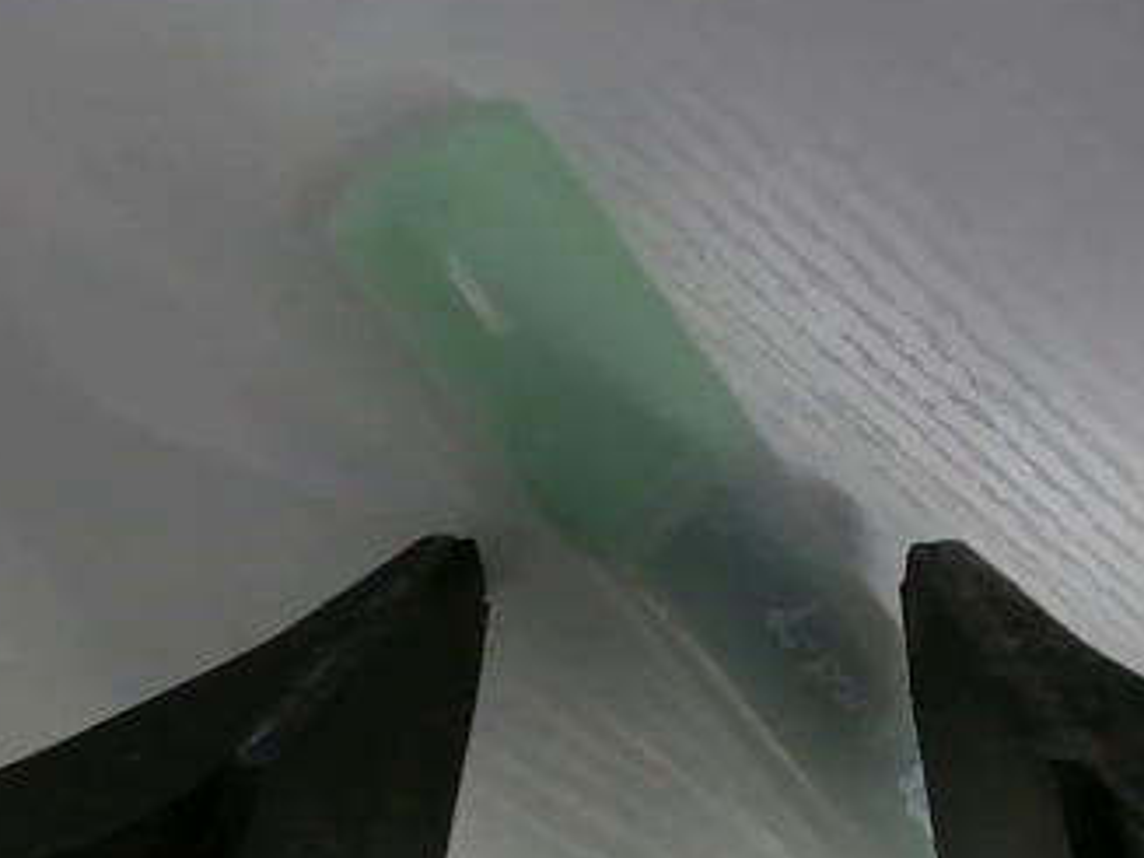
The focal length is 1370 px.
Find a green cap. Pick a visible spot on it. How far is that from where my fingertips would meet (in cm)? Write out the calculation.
Where the fingertips would meet: at (683, 565), depth ≈ 14.9 cm
Green cap: at (474, 229), depth ≈ 14.2 cm
Ahead = object depth - fingertip depth = 14.2 - 14.9 = -0.7 cm
Right of the fingertips ≈ -2.1 cm
Down from the fingertips ≈ -3.5 cm
Distance = sqrt(ahead^2 + right^2 + down^2) = sqrt((-0.7)^2 + (-2.1)^2 + (-3.5)^2) = 4.1 cm
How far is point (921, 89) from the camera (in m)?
0.150
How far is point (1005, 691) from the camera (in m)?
0.098
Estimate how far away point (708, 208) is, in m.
0.147
